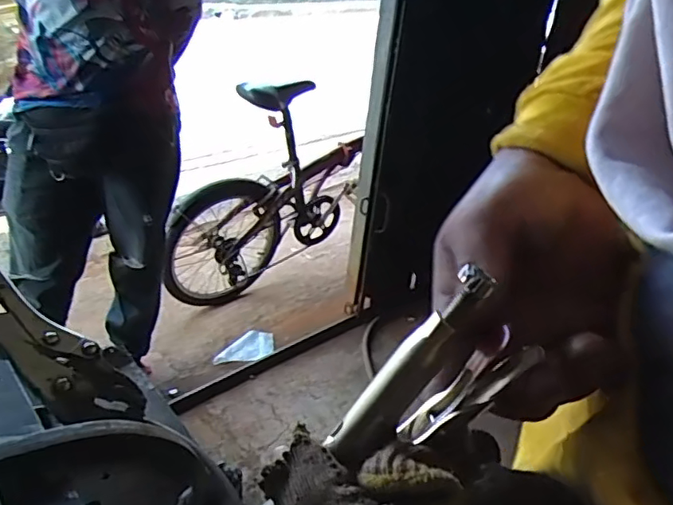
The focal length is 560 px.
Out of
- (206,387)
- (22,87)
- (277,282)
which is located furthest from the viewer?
(277,282)

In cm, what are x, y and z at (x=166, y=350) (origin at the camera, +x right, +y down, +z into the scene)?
(-52.3, 30.2, 169.7)

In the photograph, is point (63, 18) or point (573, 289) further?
point (63, 18)

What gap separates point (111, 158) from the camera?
3.609 feet

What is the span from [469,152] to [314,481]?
5.680 feet

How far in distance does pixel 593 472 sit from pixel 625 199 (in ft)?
0.393

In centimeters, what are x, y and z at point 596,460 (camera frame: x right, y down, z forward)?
(9.8, 7.8, 22.1)

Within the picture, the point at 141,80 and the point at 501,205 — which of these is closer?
the point at 501,205

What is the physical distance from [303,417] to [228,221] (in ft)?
2.280

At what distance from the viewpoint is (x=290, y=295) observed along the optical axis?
6.785 feet

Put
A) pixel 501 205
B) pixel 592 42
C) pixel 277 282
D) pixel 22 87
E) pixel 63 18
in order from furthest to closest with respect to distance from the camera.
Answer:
1. pixel 277 282
2. pixel 22 87
3. pixel 63 18
4. pixel 592 42
5. pixel 501 205

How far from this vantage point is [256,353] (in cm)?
170.1

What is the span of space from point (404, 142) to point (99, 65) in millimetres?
925

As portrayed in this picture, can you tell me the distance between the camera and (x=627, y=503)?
20.4 centimetres

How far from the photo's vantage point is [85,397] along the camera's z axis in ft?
1.079

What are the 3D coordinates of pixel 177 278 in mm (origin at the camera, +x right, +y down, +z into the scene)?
(-535, 87, 1860)

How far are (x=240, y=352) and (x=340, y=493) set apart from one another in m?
1.547

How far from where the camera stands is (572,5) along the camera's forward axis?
1.844 meters

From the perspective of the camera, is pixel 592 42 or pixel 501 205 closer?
pixel 501 205

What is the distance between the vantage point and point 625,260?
0.270m

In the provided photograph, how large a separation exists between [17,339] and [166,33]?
925mm

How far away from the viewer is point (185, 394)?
4.940 feet

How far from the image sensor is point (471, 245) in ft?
0.790
